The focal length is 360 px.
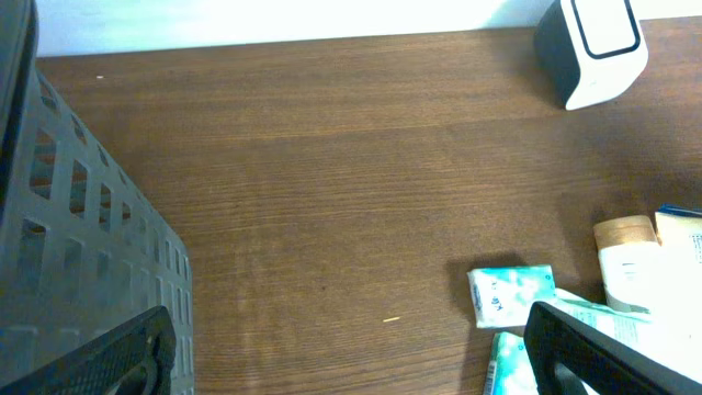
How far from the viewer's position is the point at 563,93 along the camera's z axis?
0.444 meters

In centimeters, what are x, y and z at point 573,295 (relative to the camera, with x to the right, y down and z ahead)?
(21.7, 9.6, 34.8)

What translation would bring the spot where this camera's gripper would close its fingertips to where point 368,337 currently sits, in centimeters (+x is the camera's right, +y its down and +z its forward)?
(1.5, 9.8, 24.3)

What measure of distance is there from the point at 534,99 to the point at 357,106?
0.229m

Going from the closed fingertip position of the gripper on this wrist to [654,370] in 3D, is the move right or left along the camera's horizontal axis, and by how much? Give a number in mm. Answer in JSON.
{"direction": "right", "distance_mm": 54}

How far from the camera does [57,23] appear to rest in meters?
0.420

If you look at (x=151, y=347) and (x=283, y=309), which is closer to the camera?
(x=151, y=347)

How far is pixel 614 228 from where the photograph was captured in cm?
36.0

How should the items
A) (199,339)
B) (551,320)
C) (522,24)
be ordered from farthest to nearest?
1. (522,24)
2. (199,339)
3. (551,320)

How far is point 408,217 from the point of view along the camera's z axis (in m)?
0.386

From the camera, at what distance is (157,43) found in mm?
457

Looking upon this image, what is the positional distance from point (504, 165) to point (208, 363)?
0.374 m

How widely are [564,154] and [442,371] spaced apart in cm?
28.9

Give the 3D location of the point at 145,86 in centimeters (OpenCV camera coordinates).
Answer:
(-25.8, -14.0, 43.9)

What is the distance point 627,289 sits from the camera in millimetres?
327

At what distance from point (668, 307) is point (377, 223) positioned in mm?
292

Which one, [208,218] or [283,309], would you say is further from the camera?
[208,218]

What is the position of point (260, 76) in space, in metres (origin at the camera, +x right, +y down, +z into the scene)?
(-0.117, -0.155, 0.450)

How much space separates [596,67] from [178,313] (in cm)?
49.5

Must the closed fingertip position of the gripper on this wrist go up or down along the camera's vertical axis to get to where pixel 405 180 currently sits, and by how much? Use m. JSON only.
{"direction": "up", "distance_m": 0.054}

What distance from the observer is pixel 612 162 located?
422 mm

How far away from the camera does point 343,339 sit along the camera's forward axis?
337mm

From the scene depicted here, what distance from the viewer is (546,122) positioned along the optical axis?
1.445 feet

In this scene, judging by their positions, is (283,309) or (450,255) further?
(450,255)

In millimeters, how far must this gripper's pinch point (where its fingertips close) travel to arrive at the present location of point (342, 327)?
262

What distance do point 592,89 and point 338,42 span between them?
321 millimetres

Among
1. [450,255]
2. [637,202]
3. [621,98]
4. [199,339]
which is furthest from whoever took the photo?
[621,98]
